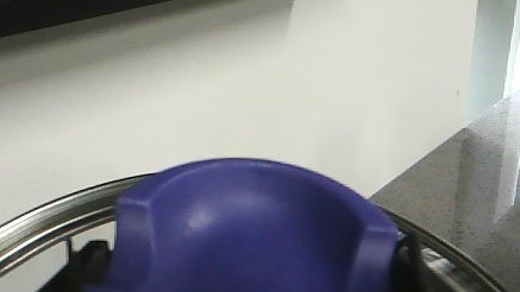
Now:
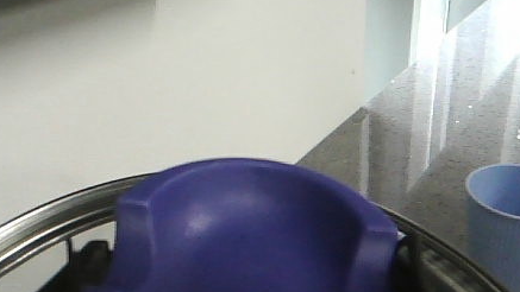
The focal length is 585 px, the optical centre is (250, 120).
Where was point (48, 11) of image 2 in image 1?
[205, 17]
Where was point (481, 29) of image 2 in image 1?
out of view
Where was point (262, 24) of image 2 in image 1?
[378, 40]
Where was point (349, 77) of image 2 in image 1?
[453, 98]
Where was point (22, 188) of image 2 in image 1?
hidden
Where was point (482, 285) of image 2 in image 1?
on the gripper
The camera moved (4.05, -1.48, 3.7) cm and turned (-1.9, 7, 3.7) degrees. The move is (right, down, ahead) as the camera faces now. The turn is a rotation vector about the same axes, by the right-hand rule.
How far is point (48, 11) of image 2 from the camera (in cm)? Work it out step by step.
In image 1: (205, 17)
Lens distortion: small
Corrected for the turn = (205, 17) rotated by (1.9, -7, -3.7) degrees = (124, 0)
Shift in x = 124 - 48 = 76 px
Pixels from centre = 124 - 250 = -126 px
Depth = (focal length · move right - pixels from centre · move ahead) / shift = (585 · 4.05 - (-126) · 3.7) / 76 = (2369.25 - (-466.2)) / 76 = 2835.45 / 76 = 37.3 cm
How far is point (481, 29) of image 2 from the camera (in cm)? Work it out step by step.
In image 1: out of view, so can't triangulate
Estimated depth ≈ 116.9 cm
